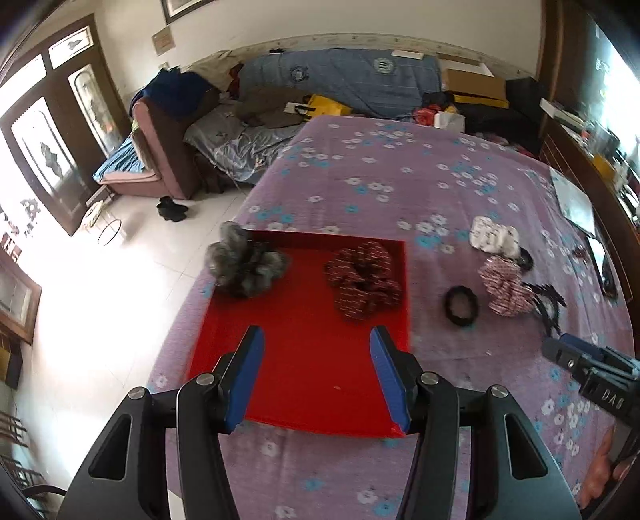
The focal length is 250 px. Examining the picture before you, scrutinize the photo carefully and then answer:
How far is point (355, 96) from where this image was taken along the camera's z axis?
126.0 cm

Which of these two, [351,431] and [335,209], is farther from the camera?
[335,209]

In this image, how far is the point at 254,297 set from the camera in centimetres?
30.9

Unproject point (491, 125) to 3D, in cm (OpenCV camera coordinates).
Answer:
(87.5, -71.8, 86.1)

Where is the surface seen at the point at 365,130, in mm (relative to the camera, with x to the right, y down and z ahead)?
(121, -350, 552)

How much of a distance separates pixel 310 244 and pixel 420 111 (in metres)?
1.20

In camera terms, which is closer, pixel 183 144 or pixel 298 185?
pixel 298 185

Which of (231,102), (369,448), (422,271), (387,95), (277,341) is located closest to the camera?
(369,448)

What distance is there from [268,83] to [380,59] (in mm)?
791

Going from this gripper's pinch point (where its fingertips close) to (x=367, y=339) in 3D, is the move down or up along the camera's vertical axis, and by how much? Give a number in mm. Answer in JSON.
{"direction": "down", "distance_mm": 47}

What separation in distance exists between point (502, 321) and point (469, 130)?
1.12 metres

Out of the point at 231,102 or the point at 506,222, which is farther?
the point at 231,102

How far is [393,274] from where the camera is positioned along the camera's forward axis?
30.2cm

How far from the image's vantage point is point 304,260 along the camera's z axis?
33.3cm

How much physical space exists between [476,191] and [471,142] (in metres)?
0.23

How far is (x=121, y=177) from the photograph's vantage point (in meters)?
1.59

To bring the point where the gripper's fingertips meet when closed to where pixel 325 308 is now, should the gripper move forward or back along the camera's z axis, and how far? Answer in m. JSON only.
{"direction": "forward", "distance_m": 0.164}

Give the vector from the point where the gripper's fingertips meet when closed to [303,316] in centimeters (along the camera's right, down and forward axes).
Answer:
(-1.8, 2.4, 16.0)

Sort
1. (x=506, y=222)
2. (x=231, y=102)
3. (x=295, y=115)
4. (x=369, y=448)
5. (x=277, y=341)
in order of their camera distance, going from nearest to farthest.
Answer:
(x=369, y=448)
(x=277, y=341)
(x=506, y=222)
(x=295, y=115)
(x=231, y=102)

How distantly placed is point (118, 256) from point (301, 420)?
2057mm

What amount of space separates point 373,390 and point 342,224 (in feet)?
0.80

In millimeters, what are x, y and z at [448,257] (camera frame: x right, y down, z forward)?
(191, -15, 326)

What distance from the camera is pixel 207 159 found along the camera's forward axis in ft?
4.68

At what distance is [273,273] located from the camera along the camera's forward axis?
0.29 m

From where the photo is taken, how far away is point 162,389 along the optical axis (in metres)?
0.24

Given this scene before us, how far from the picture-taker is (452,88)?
0.85 m

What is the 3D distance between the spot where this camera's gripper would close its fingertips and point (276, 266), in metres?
0.18
